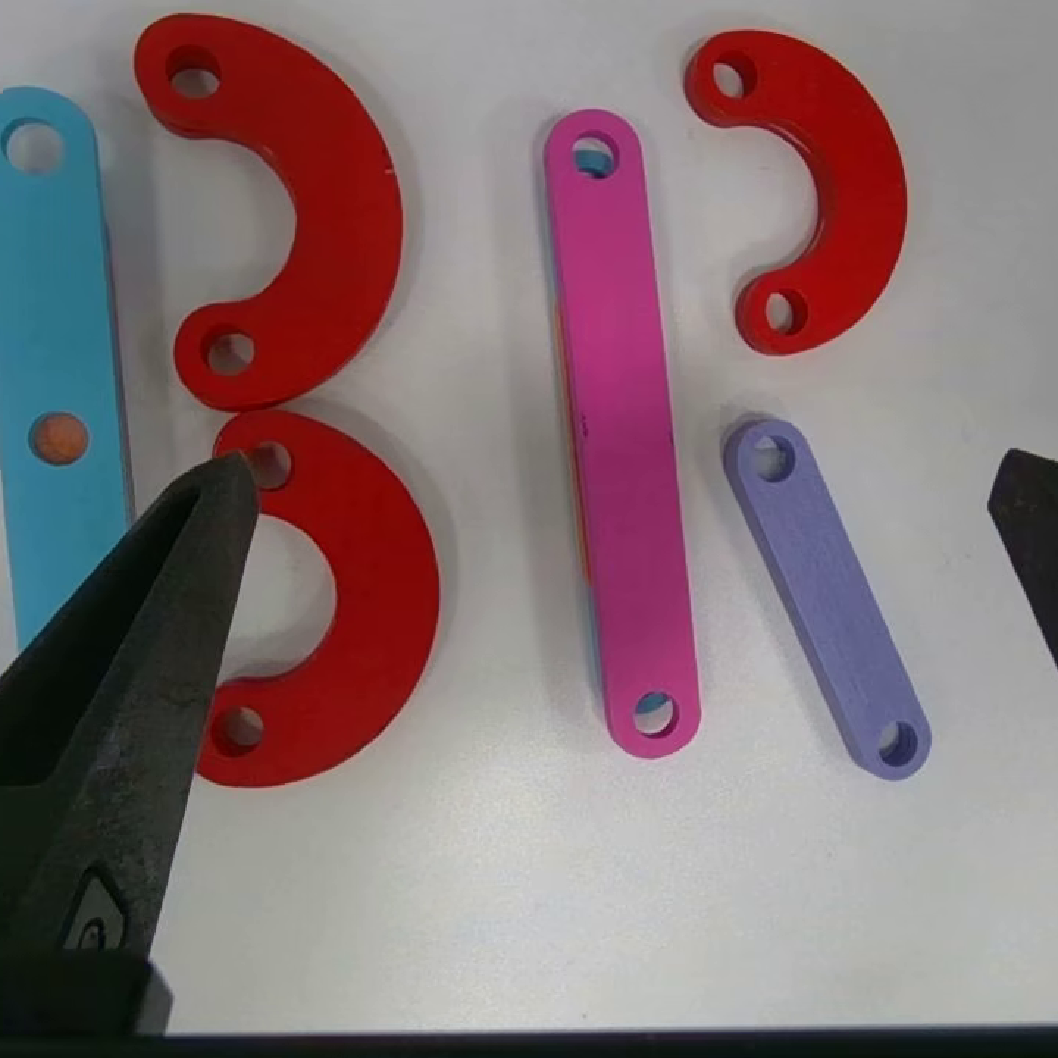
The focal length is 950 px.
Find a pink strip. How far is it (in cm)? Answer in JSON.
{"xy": [617, 426], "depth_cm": 19.5}
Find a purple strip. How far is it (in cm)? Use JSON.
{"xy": [825, 587], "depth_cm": 20.8}
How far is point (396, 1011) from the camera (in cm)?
19.5
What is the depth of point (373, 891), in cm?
19.3
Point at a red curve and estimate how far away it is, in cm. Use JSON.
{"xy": [825, 177], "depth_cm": 20.7}
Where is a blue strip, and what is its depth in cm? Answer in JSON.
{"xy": [47, 368], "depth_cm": 16.5}
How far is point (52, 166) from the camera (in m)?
0.17
